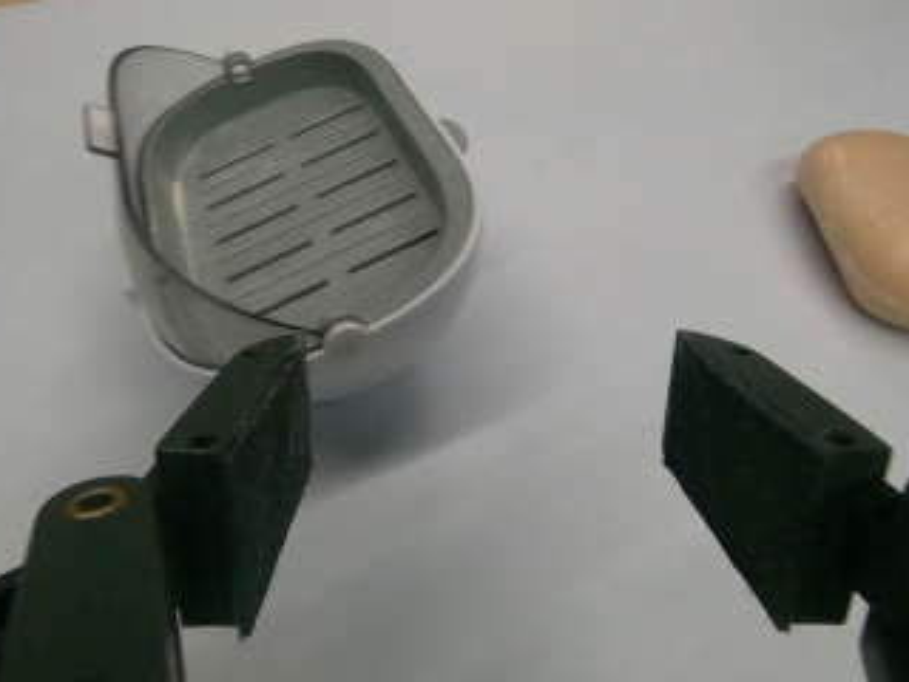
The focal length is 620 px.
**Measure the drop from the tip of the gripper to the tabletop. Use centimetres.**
5.5 cm.

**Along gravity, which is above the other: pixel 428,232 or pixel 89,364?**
Pixel 428,232.

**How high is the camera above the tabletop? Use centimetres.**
14.7 cm.

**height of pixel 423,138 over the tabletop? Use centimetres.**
5.3 cm.

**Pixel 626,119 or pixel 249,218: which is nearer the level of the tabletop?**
Pixel 626,119.

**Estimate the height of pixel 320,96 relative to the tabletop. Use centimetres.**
3.8 cm.

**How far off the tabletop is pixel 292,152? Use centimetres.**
3.3 cm.

